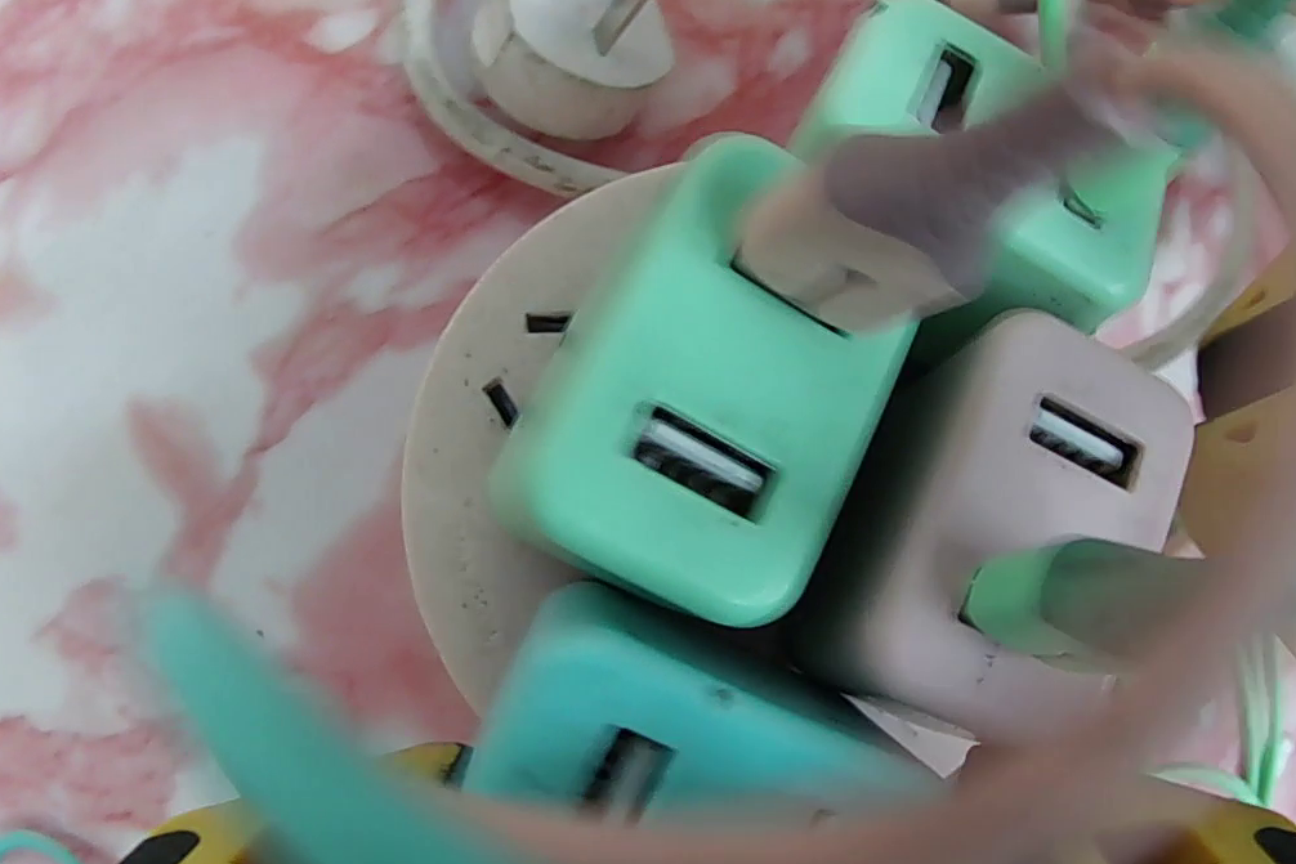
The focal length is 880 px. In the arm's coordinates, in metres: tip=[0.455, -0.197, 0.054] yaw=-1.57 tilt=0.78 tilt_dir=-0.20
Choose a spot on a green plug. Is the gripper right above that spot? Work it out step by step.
Green plug: pixel (680, 419)
Going straight down, the gripper lands at: (674, 759)
Gap right in the image ≈ -0.005 m
Gap up in the image ≈ 0.033 m
Image right, in the arm's axes = (cos(yaw), sin(yaw)) = (cos(-1.57), sin(-1.57)) = (0.001, -1.000)
Image up, in the arm's axes = (-sin(yaw), cos(yaw)) = (1.000, 0.001)
Move = gap right × image right + gap up × image up = -0.005 × (0.001, -1.000) + 0.033 × (1.000, 0.001) = (0.033, 0.005) m
Target = tip + move = (0.455, -0.197) + (0.033, 0.005) = (0.488, -0.192) m
Length of the move = √(0.033² + 0.005²) = 0.033 m
Lined up (within 0.02 m)? 0.033 ≥ 0.02, so no
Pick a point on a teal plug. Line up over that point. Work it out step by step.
Teal plug: pixel (642, 715)
Going straight down, the gripper lands at: (674, 759)
Gap right in the image ≈ -0.008 m
Gap up in the image ≈ 0.009 m
Image right, in the arm's axes = (cos(yaw), sin(yaw)) = (cos(-1.57), sin(-1.57)) = (0.001, -1.000)
Image up, in the arm's axes = (-sin(yaw), cos(yaw)) = (1.000, 0.001)
Move = gap right × image right + gap up × image up = -0.008 × (0.001, -1.000) + 0.009 × (1.000, 0.001) = (0.009, 0.008) m
Target = tip + move = (0.455, -0.197) + (0.009, 0.008) = (0.464, -0.189) m
Length of the move = √(0.009² + 0.008²) = 0.012 m
Lined up already (within 0.02 m)? 0.012 < 0.02, so yes
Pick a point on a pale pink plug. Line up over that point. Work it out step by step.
Pale pink plug: pixel (1054, 496)
Going straight down, the gripper lands at: (674, 759)
Gap right in the image ≈ 0.028 m
Gap up in the image ≈ 0.026 m
Image right, in the arm's axes = (cos(yaw), sin(yaw)) = (cos(-1.57), sin(-1.57)) = (0.001, -1.000)
Image up, in the arm's axes = (-sin(yaw), cos(yaw)) = (1.000, 0.001)
Move = gap right × image right + gap up × image up = 0.028 × (0.001, -1.000) + 0.026 × (1.000, 0.001) = (0.026, -0.028) m
Target = tip + move = (0.455, -0.197) + (0.026, -0.028) = (0.481, -0.225) m
Length of the move = √(0.026² + (-0.028)²) = 0.038 m
Lined up already (within 0.02 m)? 0.038 ≥ 0.02, so no
